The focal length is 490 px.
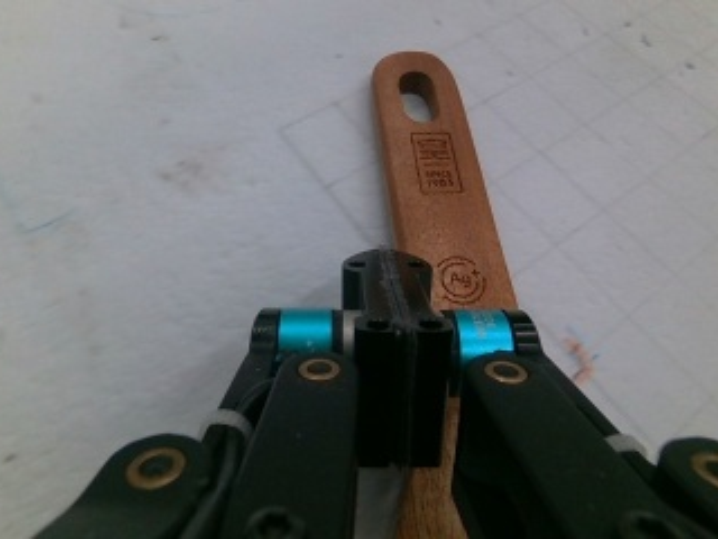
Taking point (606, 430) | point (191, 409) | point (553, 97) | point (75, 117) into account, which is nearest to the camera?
point (606, 430)

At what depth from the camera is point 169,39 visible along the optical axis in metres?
0.149

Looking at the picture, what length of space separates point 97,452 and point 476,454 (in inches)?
2.82

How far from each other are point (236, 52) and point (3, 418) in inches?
4.62

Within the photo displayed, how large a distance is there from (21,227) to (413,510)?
4.25 inches

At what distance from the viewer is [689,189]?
0.140 m

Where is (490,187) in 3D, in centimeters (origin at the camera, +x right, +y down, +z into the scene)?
(3.5, -2.2, 13.3)

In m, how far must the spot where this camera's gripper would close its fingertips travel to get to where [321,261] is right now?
0.016

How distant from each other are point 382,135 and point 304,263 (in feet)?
0.145

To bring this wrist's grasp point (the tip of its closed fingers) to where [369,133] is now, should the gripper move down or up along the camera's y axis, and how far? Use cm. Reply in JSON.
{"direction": "up", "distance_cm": 4.5}

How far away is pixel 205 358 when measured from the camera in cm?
10.2

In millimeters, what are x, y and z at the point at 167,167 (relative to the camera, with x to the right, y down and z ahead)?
(-51, -27, 125)

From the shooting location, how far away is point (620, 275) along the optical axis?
0.407 ft

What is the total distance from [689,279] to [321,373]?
0.105 meters

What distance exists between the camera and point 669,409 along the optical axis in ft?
0.356

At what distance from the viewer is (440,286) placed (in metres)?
0.098

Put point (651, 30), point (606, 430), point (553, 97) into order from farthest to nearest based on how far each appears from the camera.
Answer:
point (651, 30) → point (553, 97) → point (606, 430)

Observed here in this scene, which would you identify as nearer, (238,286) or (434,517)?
(434,517)

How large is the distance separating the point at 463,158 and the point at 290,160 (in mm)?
46

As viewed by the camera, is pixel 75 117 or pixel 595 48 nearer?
pixel 75 117

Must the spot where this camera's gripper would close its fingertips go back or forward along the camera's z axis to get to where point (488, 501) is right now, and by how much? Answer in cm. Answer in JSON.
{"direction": "back", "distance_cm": 4.7}

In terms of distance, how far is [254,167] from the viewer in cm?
12.8

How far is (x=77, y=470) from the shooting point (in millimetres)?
89

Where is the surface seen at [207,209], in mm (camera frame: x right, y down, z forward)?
(-38, -15, 120)

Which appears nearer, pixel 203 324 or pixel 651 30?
pixel 203 324

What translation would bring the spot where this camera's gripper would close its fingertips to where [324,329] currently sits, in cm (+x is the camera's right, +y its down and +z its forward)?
(-1.0, 0.4, -3.2)

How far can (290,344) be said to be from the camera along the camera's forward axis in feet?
0.263
